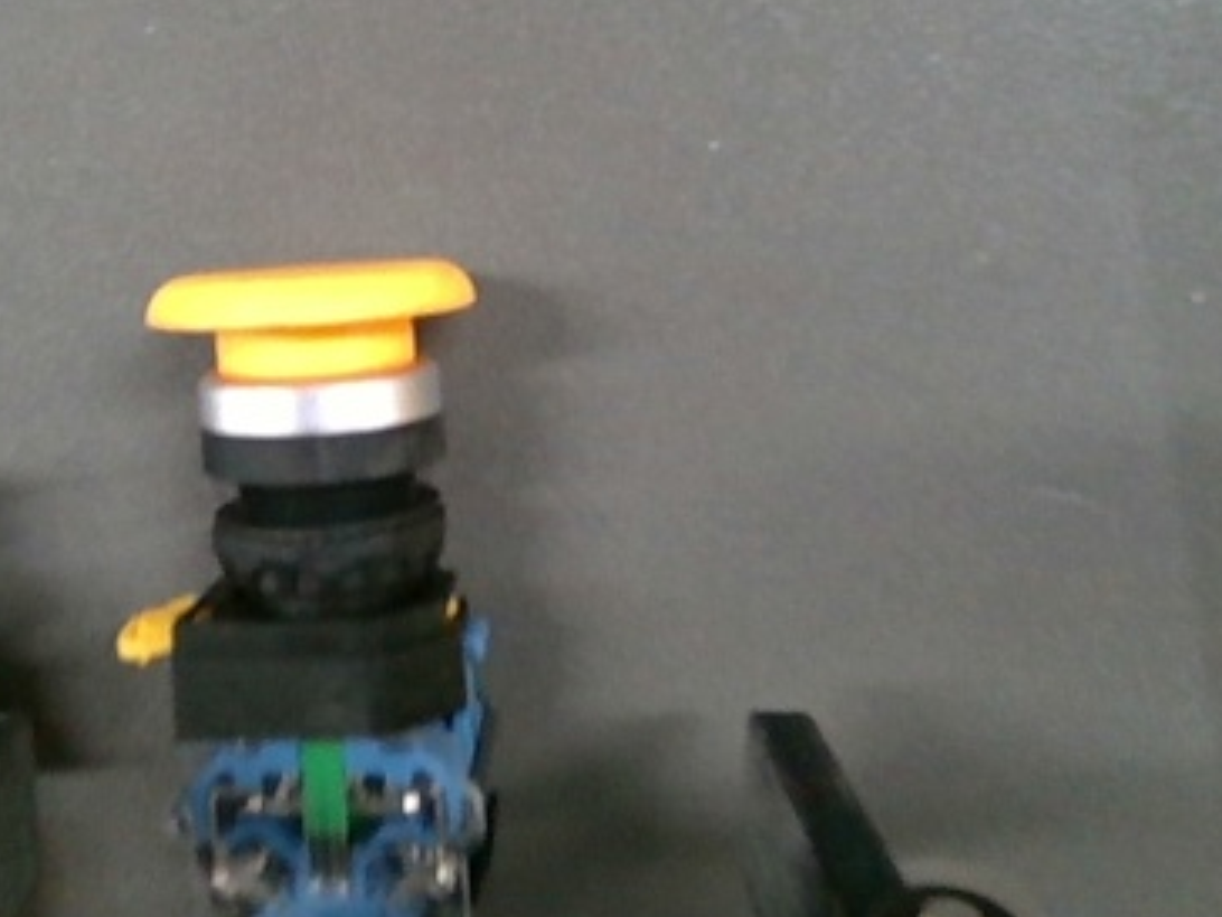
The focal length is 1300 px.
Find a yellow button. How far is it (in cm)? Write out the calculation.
Location: (317, 320)
Endpoints: (307, 265), (316, 379)
Apparent span = √((316 − 307)² + (379 − 265)²) = 114 px
Physical span ≈ 1.3 cm
Depth = focal length × physical span ÷ apparent span = 1300 × 1.3 ÷ 114 = 14.8 cm
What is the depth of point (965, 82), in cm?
16.7
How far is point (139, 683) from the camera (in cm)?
17.9
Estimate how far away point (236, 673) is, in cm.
14.9
